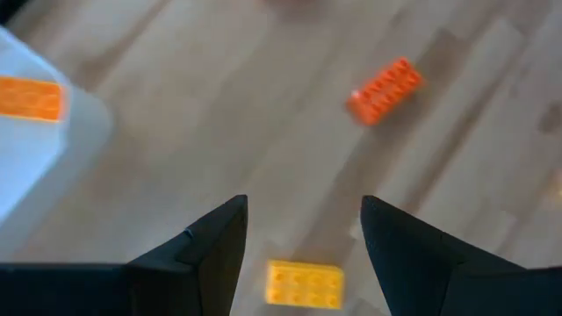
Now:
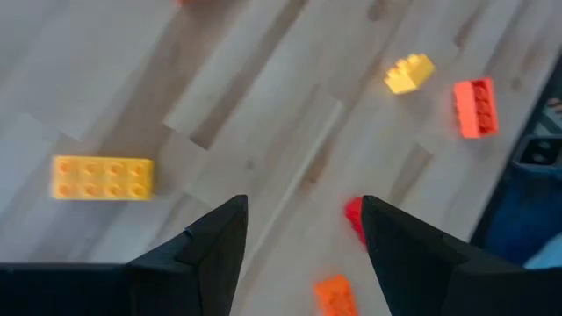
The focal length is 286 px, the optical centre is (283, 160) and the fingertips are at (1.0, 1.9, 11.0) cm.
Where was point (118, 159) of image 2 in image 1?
[316, 269]
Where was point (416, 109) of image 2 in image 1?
out of view
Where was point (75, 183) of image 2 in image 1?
[285, 291]
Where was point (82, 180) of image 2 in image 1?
[291, 289]
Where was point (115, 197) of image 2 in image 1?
[315, 305]
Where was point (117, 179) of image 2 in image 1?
[317, 290]
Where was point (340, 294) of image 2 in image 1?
out of view
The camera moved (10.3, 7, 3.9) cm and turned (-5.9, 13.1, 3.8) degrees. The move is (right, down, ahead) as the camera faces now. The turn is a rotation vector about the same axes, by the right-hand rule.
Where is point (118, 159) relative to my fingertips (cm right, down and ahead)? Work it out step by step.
Same point in image 1: (316, 269)
Lens distortion: small
With the camera's turn undone = (316, 269) rotated by (5.9, -13.1, -3.8) degrees = (256, 236)
Shift in x = 256 - 118 = 138 px
Pixels from centre = 256 - 283 = -27 px
Depth = (focal length * move right - pixels from centre * move ahead) / shift = (286 * 10.3 - (-27) * 3.9) / 138 = (2945.8 - (-105.3)) / 138 = 3051.1 / 138 = 22.1 cm
Right of the camera ≈ -12.9 cm
Down from the camera ≈ -0.1 cm
From the fingertips = (right, down, depth) - fingertips = (-12.9, -0.1, 22.1) - (1.0, 1.9, 11.0) = (-13.9, -2.0, 11.1) cm
Between the fingers? no
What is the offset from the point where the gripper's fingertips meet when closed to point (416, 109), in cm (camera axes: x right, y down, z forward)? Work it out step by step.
Same point in image 1: out of view, so can't triangulate
Depth by eye ≈ 31.7 cm
Right of the camera ≈ 15.0 cm
Down from the camera ≈ -5.8 cm
From the fingertips = (right, down, depth) - fingertips = (15.0, -5.8, 31.7) - (1.0, 1.9, 11.0) = (14.0, -7.7, 20.7) cm
Between the fingers? no
